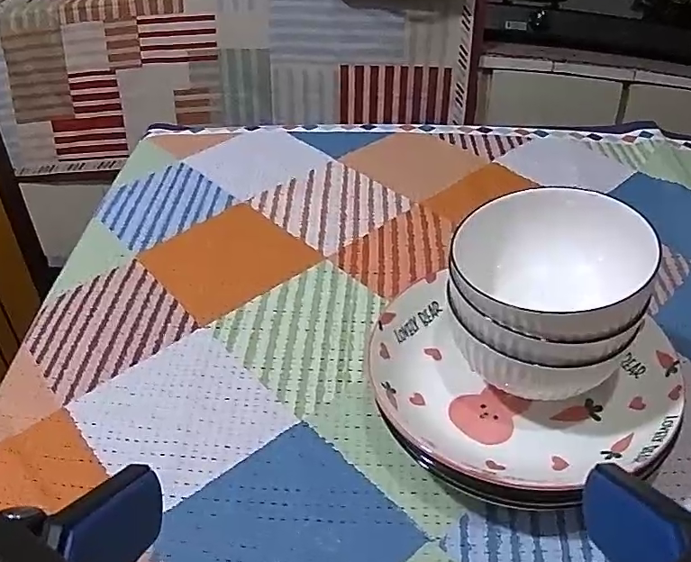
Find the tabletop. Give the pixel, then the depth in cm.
(267, 298), 52.3 cm

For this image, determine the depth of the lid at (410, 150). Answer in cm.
No lid in view

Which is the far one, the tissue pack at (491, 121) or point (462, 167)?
Not in view

